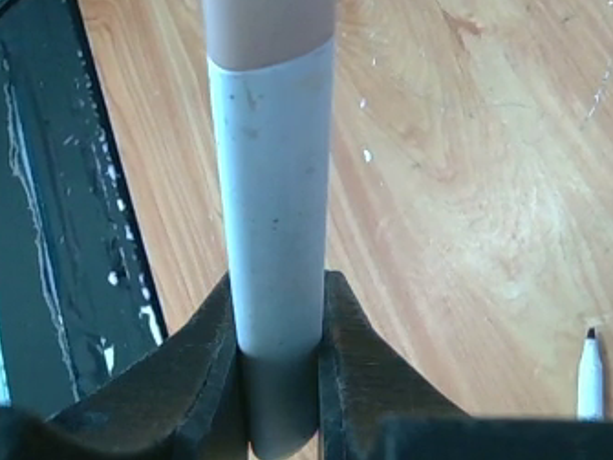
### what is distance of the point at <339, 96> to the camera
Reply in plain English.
It's about 34.2 centimetres away.

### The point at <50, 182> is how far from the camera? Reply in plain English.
Close to 44.9 centimetres.

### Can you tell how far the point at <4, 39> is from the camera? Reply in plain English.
51.0 centimetres.

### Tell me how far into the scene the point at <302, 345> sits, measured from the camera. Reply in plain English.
9.7 centimetres from the camera.

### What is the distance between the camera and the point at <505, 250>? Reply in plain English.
28.3 centimetres, roughly.

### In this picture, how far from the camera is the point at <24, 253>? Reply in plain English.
Estimated at 44.5 centimetres.

